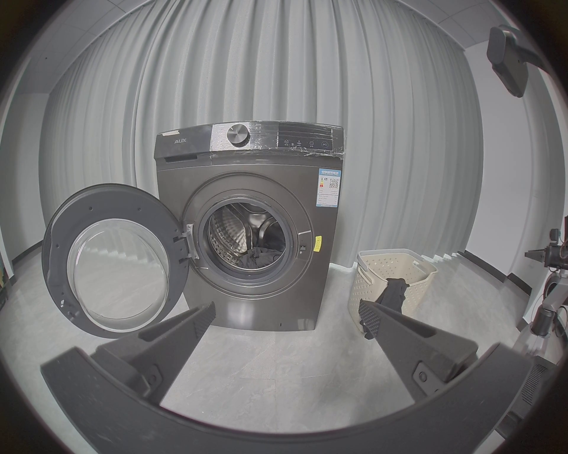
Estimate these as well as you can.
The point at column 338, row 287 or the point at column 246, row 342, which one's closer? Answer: the point at column 246, row 342
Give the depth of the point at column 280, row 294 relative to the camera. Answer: about 22.1 in
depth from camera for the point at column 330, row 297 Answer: about 34.8 in
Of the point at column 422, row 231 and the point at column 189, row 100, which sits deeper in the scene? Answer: the point at column 422, row 231
